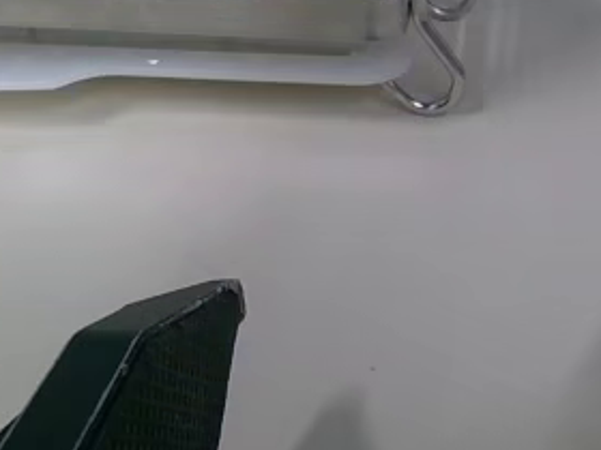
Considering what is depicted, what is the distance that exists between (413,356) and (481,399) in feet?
0.05

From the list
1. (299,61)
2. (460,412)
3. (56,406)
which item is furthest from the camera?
(299,61)

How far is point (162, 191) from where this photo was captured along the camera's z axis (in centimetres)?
18.5

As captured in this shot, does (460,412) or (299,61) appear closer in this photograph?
(460,412)

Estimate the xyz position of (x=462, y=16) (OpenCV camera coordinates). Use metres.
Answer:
(0.046, -0.059, 0.239)

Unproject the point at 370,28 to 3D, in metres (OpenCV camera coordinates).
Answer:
(0.016, -0.043, 0.188)

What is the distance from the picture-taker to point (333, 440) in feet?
0.41

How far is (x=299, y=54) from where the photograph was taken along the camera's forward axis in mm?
193

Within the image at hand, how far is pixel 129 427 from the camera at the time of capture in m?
0.07

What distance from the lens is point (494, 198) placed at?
17.4 cm

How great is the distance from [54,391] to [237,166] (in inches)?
4.85

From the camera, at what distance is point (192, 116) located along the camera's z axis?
205mm

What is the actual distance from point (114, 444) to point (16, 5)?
0.514 ft

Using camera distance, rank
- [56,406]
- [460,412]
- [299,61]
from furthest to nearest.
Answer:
1. [299,61]
2. [460,412]
3. [56,406]

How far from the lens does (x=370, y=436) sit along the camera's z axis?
0.405ft

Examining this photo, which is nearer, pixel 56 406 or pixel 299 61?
pixel 56 406

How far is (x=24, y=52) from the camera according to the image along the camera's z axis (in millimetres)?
206

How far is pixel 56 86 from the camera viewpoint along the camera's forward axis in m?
0.20

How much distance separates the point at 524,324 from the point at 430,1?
136 mm

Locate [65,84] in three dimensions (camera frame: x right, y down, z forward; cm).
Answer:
(-5.2, -3.2, 19.9)

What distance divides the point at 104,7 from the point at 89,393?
14.4cm
